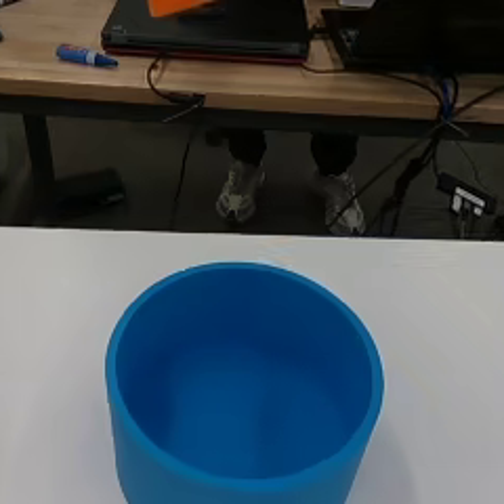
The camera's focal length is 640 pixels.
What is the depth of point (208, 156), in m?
2.32
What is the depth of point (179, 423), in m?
0.47
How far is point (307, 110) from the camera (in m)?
1.08
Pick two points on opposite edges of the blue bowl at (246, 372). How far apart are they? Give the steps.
Physical size ≈ 16.0 cm
Opposite edges: (108, 383), (383, 383)
Size in pixels = 383 − 108 = 275 px
